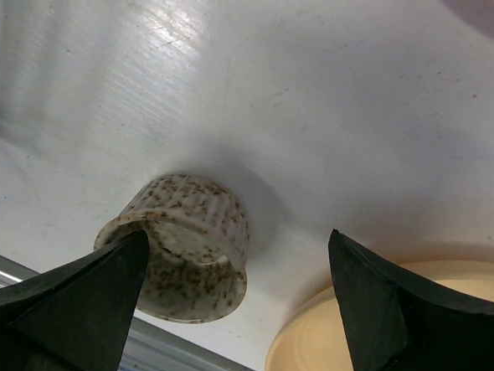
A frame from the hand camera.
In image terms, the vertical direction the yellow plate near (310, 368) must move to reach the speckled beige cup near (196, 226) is up.
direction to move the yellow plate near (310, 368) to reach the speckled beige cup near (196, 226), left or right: left
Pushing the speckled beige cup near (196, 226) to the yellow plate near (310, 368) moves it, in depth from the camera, farther
